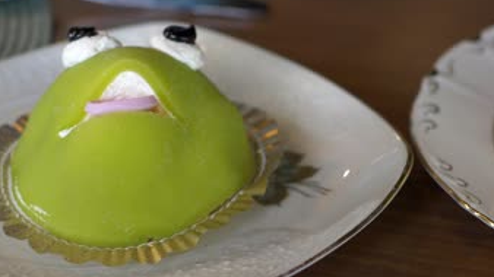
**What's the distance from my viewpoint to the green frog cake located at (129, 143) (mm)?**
About 363 mm.

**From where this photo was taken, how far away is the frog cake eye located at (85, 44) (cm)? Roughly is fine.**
Somewhere near 39 cm.

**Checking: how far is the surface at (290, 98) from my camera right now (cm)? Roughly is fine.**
Close to 44 cm.

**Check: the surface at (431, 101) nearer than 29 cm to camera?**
no

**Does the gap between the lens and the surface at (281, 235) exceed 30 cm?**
yes

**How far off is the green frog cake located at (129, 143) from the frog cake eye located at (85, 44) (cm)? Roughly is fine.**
Close to 5 cm.

